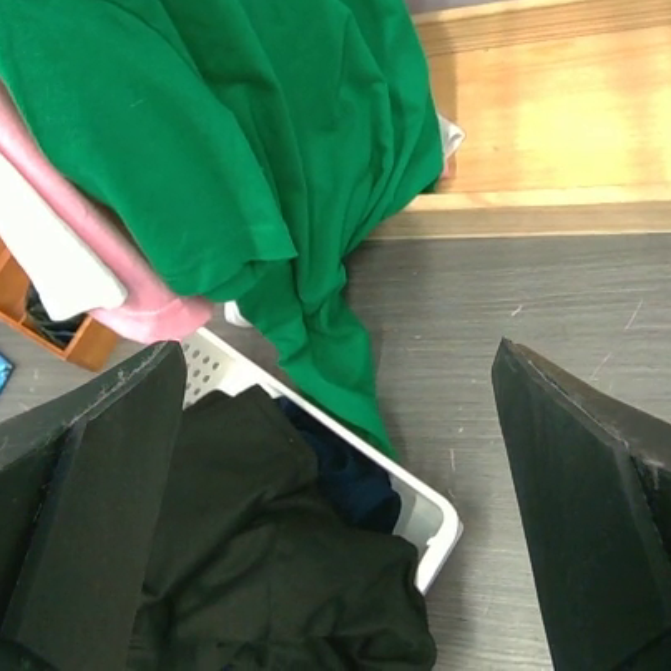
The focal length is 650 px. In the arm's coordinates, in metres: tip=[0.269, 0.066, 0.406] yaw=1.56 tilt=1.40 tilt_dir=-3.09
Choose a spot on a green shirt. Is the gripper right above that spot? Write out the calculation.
Green shirt: pixel (190, 57)
Going straight down, the gripper lands at: (536, 556)
Error right in the image ≈ -0.103 m
Error up in the image ≈ 0.202 m
Image right, in the arm's axes = (cos(yaw), sin(yaw)) = (cos(1.56), sin(1.56)) = (0.011, 1.000)
Image up, in the arm's axes = (-sin(yaw), cos(yaw)) = (-1.000, 0.011)
Move = error right * image right + error up * image up = -0.103 * (0.011, 1.000) + 0.202 * (-1.000, 0.011) = (-0.203, -0.101) m
Goal = tip + move = (0.269, 0.066) + (-0.203, -0.101) = (0.066, -0.035) m
Distance to move = sqrt((-0.203)^2 + (-0.101)^2) = 0.227 m
Lined up (within 0.02 m)? 0.227 >= 0.02, so no
